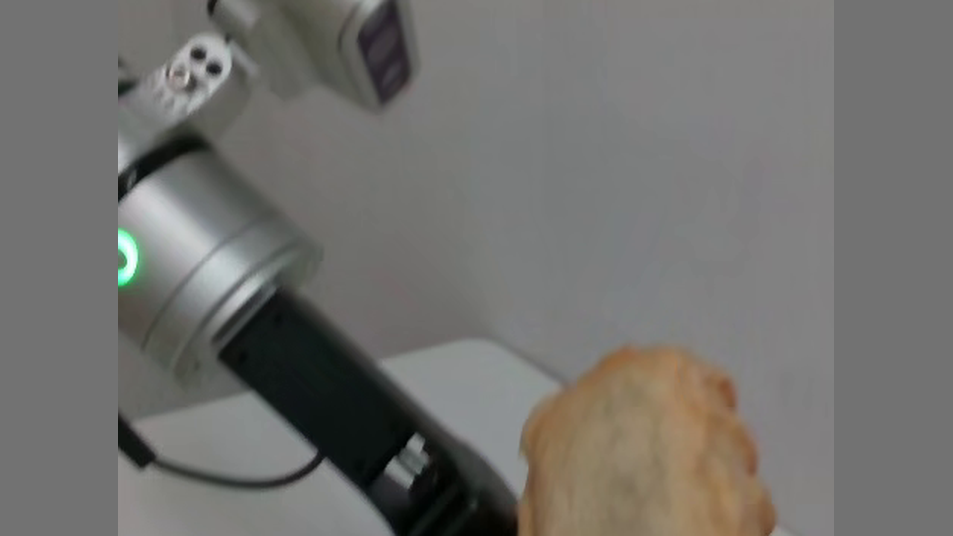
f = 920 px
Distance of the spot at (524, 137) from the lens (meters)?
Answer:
0.699 meters.
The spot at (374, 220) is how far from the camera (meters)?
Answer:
0.934 meters.
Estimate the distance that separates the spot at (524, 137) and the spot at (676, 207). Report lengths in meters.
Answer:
0.166 meters.
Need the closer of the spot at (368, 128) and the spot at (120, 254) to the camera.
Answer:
The spot at (120, 254).
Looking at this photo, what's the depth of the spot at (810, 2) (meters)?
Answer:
0.464 meters.
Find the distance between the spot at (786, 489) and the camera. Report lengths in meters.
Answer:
0.534 meters.
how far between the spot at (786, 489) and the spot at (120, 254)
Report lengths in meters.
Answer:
0.396 meters.
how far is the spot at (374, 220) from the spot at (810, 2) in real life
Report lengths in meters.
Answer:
0.548 meters.
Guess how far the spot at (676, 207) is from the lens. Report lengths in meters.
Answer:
0.572 meters.
